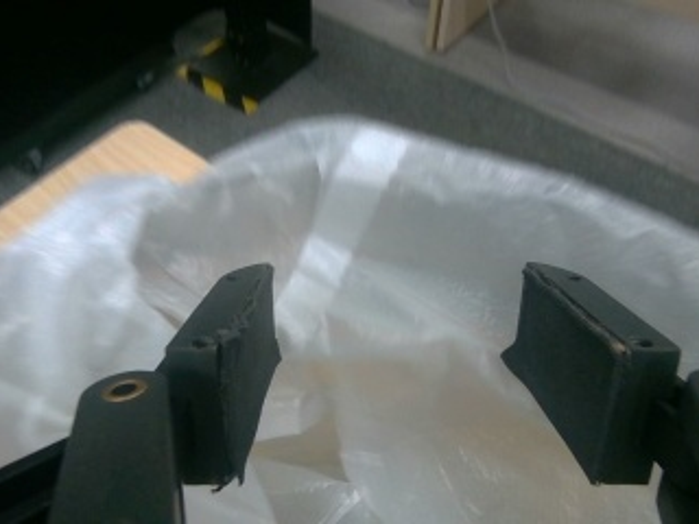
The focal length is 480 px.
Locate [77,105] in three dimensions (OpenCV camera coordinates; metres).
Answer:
(-0.798, -0.459, 1.393)

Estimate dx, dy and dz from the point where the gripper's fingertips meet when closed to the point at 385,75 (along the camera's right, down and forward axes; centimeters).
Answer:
(10.5, -59.6, 138.3)

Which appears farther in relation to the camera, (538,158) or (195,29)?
(195,29)

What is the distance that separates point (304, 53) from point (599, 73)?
94.4cm

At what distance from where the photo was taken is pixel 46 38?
1218 millimetres

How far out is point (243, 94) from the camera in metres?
1.434

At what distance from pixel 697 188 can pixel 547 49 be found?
662 mm

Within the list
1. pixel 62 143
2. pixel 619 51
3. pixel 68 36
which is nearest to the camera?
pixel 68 36

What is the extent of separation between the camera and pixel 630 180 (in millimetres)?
1259

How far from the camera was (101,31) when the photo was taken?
132.4cm

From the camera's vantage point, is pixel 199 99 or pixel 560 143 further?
pixel 199 99

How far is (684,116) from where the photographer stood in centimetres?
139.2

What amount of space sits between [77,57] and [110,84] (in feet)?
0.433

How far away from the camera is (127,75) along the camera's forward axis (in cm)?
146.7

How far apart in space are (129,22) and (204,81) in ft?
0.823

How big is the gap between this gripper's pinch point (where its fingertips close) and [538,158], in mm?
1329

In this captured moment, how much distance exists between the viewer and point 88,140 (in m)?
1.421

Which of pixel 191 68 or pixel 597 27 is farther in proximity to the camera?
pixel 597 27

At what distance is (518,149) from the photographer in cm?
132.4

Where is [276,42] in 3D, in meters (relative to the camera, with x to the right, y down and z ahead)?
(-0.239, -0.719, 1.554)

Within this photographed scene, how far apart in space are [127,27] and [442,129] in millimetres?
964

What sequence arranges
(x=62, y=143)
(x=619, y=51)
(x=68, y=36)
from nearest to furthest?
1. (x=68, y=36)
2. (x=62, y=143)
3. (x=619, y=51)

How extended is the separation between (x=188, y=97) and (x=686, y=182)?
1.452m

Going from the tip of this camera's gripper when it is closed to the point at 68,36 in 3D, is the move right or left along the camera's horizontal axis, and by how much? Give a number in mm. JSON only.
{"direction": "left", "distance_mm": 755}

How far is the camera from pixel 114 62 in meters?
1.416

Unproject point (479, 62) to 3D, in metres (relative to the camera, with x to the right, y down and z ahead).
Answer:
(0.421, -0.647, 1.528)
